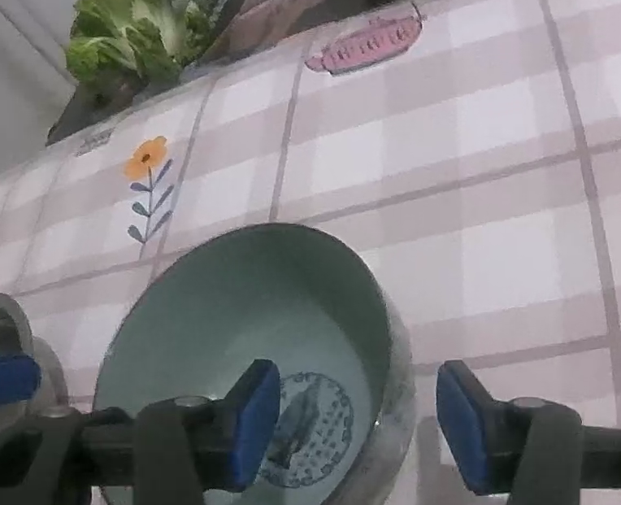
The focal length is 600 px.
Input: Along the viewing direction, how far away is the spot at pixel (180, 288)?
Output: Estimated at 21.1 cm.
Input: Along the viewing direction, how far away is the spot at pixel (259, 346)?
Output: Estimated at 22.1 cm.
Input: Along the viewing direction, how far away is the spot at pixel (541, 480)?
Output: Estimated at 7.0 cm.
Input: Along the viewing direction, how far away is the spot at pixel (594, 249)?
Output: Estimated at 20.2 cm.
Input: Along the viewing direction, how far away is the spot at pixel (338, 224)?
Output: Estimated at 27.3 cm.
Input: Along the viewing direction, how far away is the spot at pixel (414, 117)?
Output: Estimated at 28.5 cm.
